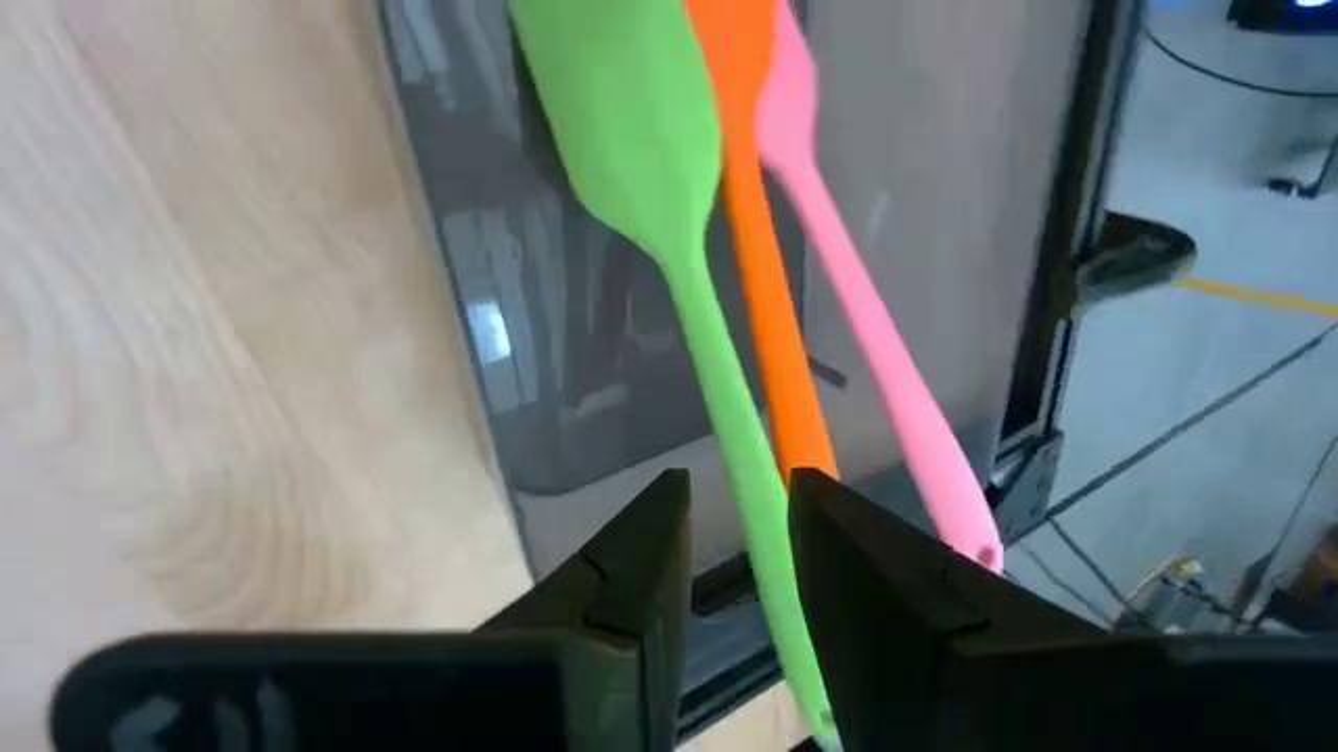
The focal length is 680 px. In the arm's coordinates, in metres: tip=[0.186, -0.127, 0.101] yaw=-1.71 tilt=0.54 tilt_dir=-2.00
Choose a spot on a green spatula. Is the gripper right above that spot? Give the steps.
Green spatula: pixel (630, 147)
Where the gripper would land: (519, 285)
Offset right in the picture ≈ 0.018 m
Offset up in the picture ≈ 0.042 m
Picture right, in the arm's axes = (cos(yaw), sin(yaw)) = (cos(-1.71), sin(-1.71)) = (-0.139, -0.990)
Picture up, in the arm's axes = (-sin(yaw), cos(yaw)) = (0.990, -0.139)
Move = offset right × picture right + offset up × picture up = 0.018 × (-0.139, -0.990) + 0.042 × (0.990, -0.139) = (0.039, -0.024) m
Goal = tip + move = (0.186, -0.127) + (0.039, -0.024) = (0.225, -0.151) m
Length of the move = √(0.039² + (-0.024)²) = 0.046 m
Lined up (within 0.02 m)? 0.046 ≥ 0.02, so no
